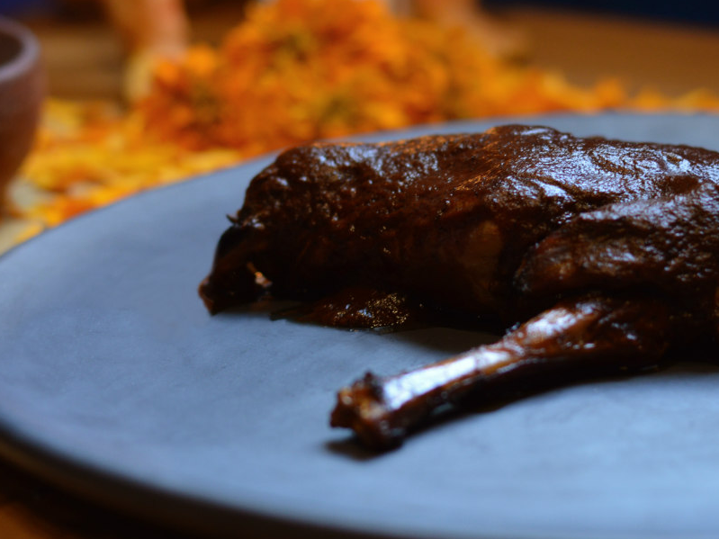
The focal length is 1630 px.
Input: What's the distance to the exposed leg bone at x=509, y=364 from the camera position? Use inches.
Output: 13.5 in
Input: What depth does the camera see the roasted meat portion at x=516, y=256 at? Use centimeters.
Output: 36.9 cm
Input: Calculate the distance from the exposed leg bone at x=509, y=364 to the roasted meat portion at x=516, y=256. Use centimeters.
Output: 3.4 cm
